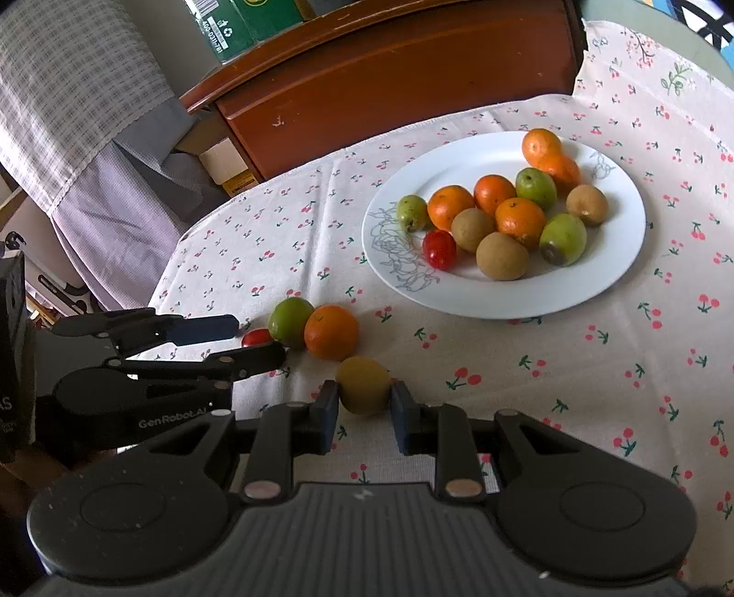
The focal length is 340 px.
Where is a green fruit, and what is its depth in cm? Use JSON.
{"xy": [291, 321], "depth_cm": 20.8}
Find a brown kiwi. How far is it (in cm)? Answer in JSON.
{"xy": [363, 385], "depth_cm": 14.1}
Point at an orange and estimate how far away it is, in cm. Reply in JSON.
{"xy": [331, 332], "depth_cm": 19.2}
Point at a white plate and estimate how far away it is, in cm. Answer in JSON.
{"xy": [623, 257], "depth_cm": 14.9}
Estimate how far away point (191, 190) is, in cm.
54.8
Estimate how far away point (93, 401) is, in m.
0.112
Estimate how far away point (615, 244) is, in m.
0.158
